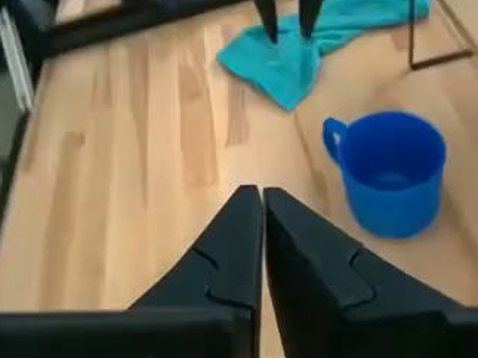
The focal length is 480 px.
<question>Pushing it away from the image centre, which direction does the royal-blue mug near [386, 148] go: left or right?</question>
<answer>right</answer>
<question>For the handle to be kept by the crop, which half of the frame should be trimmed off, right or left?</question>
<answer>left</answer>
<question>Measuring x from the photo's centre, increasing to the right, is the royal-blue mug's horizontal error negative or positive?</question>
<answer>positive</answer>
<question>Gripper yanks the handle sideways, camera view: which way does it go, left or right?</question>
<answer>left</answer>
